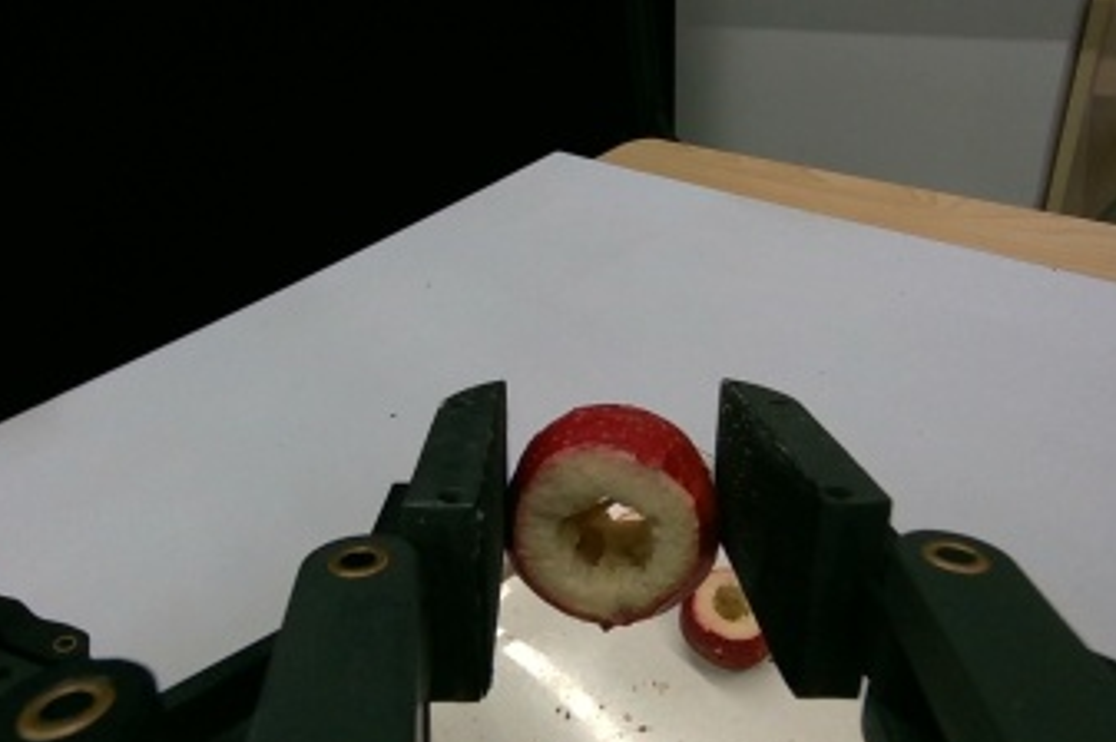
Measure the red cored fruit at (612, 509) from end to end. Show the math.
Actual size ≈ 2.5 cm
Edge pixels: (612, 405), (612, 624)
Apparent size = 624 - 405 = 219 px
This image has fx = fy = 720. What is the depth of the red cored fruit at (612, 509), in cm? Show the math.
Depth = focal length × actual size / apparent size = 720 × 2.5 / 219 = 8.2 cm
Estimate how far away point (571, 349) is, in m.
0.40
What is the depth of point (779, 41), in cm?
147.5
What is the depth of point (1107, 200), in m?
1.45
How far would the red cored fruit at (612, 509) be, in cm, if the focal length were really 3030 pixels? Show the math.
Depth = focal length × actual size / apparent size = 3030 × 2.5 / 219 = 34.6 cm
